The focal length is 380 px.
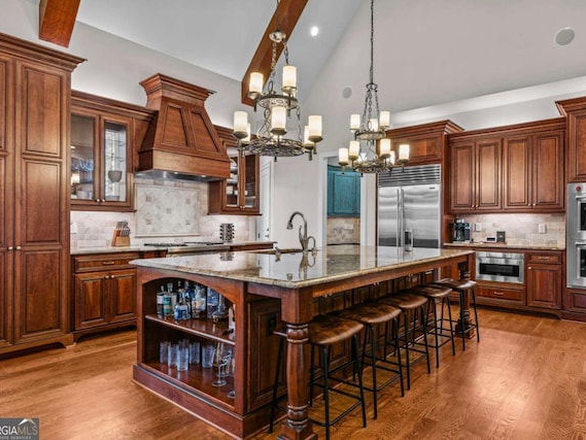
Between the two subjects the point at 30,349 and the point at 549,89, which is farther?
the point at 549,89

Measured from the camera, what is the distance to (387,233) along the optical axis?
627 cm

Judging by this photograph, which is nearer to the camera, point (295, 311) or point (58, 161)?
point (295, 311)

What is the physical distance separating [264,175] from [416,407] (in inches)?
246

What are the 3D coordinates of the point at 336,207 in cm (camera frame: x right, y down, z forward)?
(98, -28, 863)

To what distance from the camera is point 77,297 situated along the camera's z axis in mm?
3911

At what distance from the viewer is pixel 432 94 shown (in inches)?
244

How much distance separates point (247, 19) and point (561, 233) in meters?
5.64

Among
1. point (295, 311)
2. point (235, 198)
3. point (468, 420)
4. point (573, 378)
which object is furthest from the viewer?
point (235, 198)

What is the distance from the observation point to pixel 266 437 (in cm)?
217

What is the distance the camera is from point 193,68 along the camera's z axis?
6086 millimetres

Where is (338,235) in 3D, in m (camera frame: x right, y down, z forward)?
(1.06, 0.36, 8.94)

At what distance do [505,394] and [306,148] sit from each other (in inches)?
96.8

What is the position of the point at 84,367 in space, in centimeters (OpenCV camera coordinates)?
(-174, 123, 326)

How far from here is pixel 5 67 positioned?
344 cm

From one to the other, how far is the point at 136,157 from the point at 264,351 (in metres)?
3.56

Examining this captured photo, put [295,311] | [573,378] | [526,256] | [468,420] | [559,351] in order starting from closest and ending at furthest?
[295,311], [468,420], [573,378], [559,351], [526,256]

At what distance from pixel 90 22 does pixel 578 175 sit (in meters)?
6.29

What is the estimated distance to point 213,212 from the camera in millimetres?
5995

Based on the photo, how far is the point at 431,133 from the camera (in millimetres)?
5934

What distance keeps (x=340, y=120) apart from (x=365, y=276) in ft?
17.5

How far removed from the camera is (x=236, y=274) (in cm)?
214

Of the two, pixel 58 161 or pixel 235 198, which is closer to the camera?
pixel 58 161
